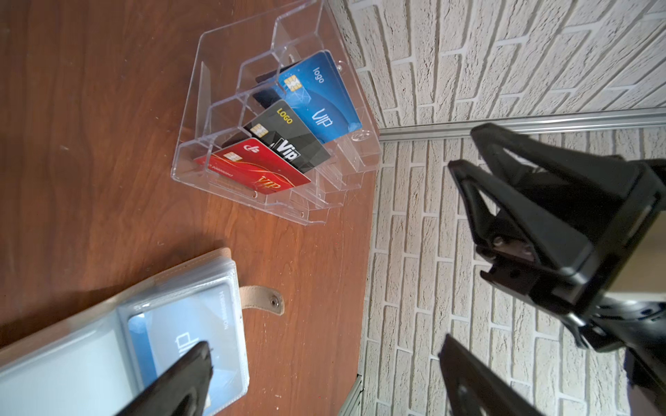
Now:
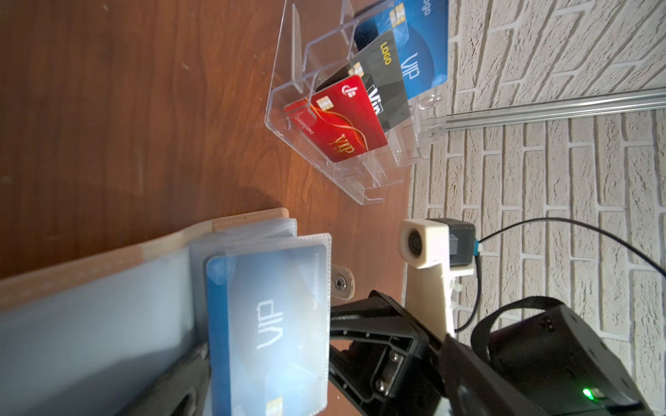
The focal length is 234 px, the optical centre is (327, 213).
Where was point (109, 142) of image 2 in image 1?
out of view
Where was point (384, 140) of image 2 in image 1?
[305, 179]
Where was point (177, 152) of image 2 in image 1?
[57, 228]
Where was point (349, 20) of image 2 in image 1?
[246, 88]
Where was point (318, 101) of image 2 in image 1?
[226, 155]
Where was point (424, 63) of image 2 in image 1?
[334, 115]
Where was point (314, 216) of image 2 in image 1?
[241, 248]
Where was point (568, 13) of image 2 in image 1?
[507, 44]
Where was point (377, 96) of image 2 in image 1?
[289, 145]
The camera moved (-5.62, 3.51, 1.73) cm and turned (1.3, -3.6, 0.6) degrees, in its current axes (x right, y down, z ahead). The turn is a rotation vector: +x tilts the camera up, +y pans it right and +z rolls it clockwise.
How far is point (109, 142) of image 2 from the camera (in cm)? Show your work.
In image 1: out of view, so can't triangulate
Depth by eye ≈ 8.1 cm
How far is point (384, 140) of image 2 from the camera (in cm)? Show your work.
In image 1: (305, 179)
Lens distortion: small
With the camera's turn undone = (305, 179) rotated by (-1.3, 3.6, -0.6) degrees = (319, 185)
Parallax in x = 319 − 384 = -65 px
Pixels from centre = 319 − 327 = -8 px
Depth = (focal length × move right − pixels from centre × move ahead) / parallax = (234 × (-5.62) − (-8) × 1.73) / (-65) = (-1315.08 − (-13.84)) / (-65) = -1301.24 / (-65) = 20.0 cm
